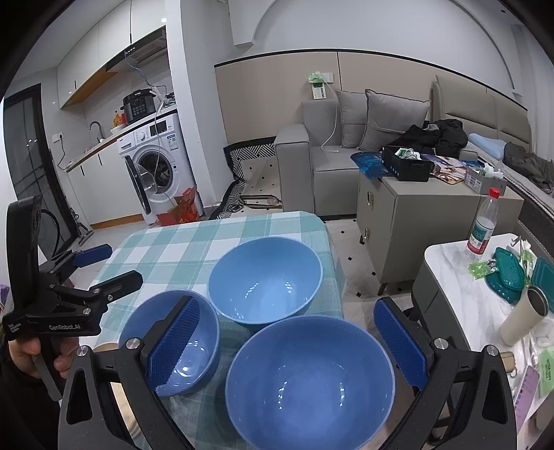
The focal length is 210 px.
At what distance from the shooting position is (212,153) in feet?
4.615

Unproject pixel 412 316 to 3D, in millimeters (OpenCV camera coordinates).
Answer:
(404, 247, 563)

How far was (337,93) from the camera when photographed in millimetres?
1223

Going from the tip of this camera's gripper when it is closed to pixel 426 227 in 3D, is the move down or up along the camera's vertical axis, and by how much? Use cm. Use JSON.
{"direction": "up", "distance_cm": 7.5}

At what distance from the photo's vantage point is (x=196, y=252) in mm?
487

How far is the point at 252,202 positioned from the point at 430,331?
1.443 m

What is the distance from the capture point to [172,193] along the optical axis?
1394mm

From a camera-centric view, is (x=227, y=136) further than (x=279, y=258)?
Yes

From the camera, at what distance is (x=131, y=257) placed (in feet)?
1.663

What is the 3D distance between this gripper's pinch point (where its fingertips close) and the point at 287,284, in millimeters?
217

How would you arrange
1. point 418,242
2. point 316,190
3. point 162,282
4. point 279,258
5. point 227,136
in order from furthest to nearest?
1. point 227,136
2. point 316,190
3. point 418,242
4. point 162,282
5. point 279,258

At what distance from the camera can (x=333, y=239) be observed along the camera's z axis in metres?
1.130

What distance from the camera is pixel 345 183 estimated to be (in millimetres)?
1092

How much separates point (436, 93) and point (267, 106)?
1495 millimetres

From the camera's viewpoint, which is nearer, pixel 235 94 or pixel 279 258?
pixel 279 258

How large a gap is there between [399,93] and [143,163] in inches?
84.07

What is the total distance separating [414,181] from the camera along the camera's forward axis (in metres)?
0.565

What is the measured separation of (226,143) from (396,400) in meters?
2.018

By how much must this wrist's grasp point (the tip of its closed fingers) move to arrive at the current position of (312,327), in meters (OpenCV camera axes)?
(0.029, 0.064, 0.099)

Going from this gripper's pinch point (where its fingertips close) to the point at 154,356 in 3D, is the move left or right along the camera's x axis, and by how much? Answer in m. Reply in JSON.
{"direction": "left", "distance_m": 0.053}

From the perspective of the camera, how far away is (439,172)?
60.1 cm

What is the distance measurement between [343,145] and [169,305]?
149.1cm

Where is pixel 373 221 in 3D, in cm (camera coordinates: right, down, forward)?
(33.5, -7.1, 77.2)

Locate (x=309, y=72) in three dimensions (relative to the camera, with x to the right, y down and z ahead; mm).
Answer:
(180, -1323, 1290)

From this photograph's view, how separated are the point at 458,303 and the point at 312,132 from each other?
4.915 feet

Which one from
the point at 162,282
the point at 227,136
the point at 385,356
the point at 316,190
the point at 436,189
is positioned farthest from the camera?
the point at 227,136

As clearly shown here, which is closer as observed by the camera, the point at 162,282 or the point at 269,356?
the point at 269,356
